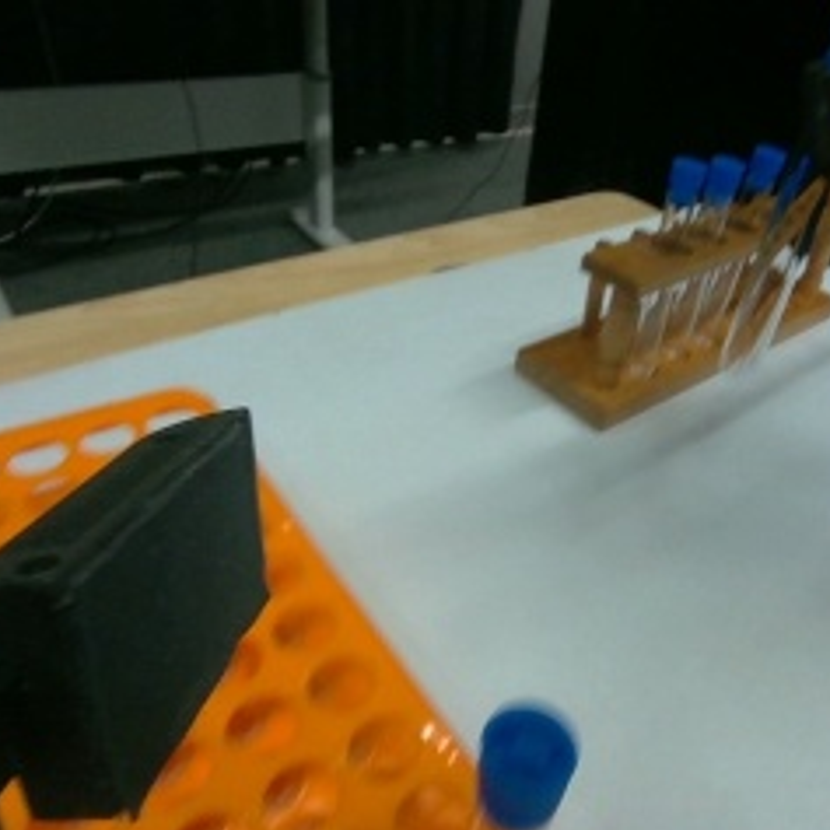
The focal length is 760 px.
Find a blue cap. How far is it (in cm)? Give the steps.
Position in the image: (530, 754)
Endpoints: (481, 768), (572, 768)
Size in pixels = 572 - 481 = 91 px
Physical size ≈ 1.5 cm
Distance from the camera = focal length × physical size / size in pixels = 760 × 1.5 / 91 = 12.5 cm
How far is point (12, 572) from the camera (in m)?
0.062
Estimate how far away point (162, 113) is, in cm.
159.5
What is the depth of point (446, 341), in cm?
44.5
